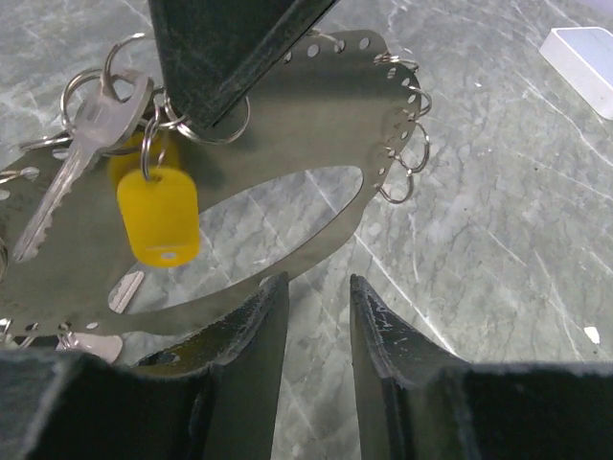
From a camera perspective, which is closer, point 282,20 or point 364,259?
point 282,20

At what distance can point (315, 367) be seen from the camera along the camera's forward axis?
0.19 meters

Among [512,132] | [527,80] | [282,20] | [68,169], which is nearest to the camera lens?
[282,20]

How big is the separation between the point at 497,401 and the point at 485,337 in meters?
0.20

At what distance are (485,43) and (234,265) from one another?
0.33 metres

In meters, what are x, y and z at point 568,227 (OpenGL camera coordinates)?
(0.172, 0.002, -0.258)

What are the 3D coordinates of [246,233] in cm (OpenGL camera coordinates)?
(-3.2, -0.2, -23.0)

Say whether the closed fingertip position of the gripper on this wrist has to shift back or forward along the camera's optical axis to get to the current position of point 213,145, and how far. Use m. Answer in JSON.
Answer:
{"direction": "back", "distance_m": 0.024}

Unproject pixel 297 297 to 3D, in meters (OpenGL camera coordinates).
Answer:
(-0.004, -0.034, -0.211)

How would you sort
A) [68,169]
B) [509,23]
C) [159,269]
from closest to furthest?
[68,169], [159,269], [509,23]

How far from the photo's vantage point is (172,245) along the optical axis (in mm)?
127

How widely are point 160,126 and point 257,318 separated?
5.6 cm

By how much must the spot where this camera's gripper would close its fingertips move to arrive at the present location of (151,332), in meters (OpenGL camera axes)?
(-0.072, -0.026, -0.035)

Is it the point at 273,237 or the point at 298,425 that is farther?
the point at 273,237

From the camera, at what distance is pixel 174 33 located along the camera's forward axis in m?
0.09

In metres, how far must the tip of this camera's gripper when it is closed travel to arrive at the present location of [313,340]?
0.06

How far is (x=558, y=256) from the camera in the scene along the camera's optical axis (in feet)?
0.80

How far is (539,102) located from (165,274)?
0.32 m

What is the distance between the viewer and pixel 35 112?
26.4 cm

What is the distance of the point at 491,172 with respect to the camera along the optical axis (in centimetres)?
27.9

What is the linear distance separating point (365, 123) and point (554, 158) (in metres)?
0.22

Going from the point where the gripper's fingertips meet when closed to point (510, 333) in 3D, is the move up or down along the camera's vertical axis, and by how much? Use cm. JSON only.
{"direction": "down", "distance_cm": 3.6}

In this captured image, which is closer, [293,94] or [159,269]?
[293,94]

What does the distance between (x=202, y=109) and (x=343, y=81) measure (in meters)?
0.05

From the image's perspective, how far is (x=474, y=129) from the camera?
0.996ft

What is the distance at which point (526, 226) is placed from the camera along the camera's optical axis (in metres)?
0.26

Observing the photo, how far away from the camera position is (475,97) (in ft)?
1.07
